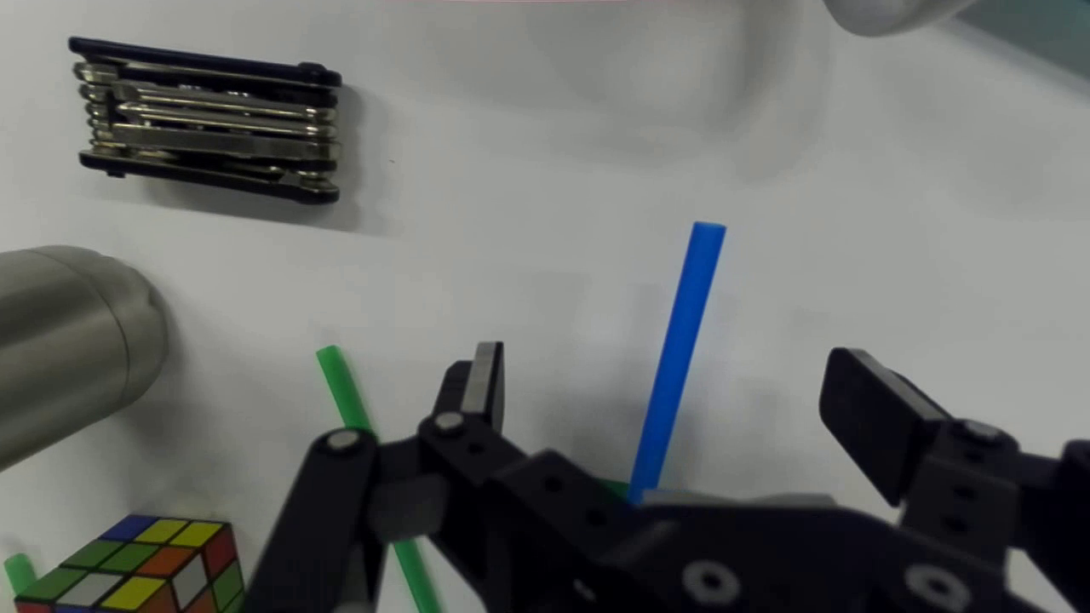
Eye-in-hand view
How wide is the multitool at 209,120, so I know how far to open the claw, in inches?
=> It measures about 1.6 in.
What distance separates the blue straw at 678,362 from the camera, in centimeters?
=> The camera is 15.5 cm from the blue straw at 678,362.
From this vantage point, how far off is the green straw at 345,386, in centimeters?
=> Close to 23.5 cm.
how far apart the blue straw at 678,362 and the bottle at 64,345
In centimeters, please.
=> Somewhere around 20.0 cm.
